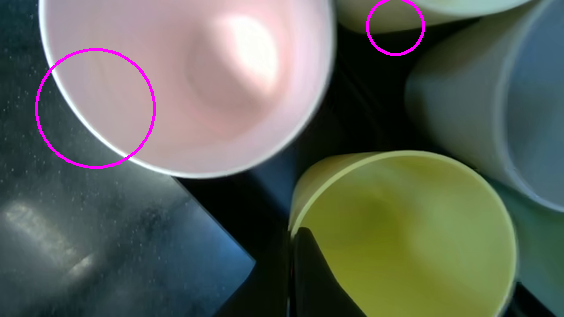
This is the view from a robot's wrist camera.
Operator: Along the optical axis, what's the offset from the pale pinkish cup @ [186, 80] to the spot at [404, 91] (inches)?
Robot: Just about 1.2 in.
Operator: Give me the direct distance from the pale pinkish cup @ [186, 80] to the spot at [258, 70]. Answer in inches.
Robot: They're about 1.5 in apart.
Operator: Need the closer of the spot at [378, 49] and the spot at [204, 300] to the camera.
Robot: The spot at [378, 49] is in front.
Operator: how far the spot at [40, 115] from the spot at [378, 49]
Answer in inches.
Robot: Close to 7.7 in.
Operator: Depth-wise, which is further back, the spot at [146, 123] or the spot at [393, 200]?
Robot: That would be the spot at [393, 200].
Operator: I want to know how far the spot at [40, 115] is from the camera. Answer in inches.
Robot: Roughly 6.4 in from the viewpoint.
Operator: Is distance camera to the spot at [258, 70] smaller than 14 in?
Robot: yep
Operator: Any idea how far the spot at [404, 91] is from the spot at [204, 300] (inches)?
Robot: 7.3 in or so.
